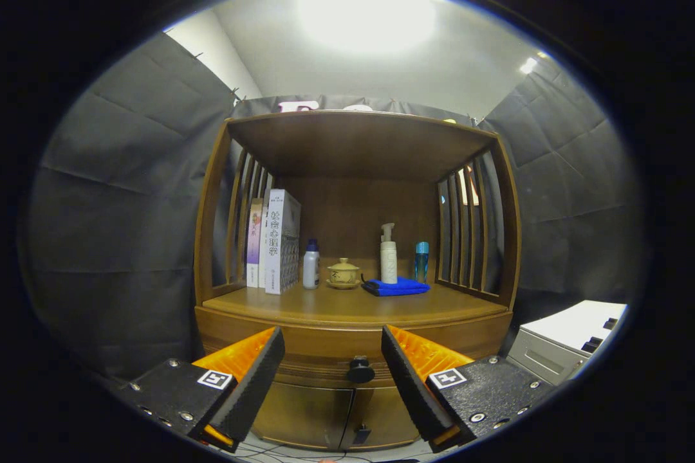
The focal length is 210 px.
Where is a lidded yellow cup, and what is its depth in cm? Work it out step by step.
Location: (343, 273)
Edges: (329, 273), (361, 273)
Span in the image = 361 - 329 = 32 px
Real span ≈ 8.1 cm
Depth = focal length · real span / span in the image = 210 · 8.1 / 32 = 53.2 cm
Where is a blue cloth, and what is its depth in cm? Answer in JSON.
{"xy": [396, 287], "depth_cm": 44.5}
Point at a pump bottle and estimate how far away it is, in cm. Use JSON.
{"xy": [388, 256], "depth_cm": 53.6}
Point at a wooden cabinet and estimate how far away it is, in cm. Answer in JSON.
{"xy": [351, 308], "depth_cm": 35.3}
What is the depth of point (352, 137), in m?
0.382
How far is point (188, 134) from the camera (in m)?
0.773
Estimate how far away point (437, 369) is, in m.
0.078
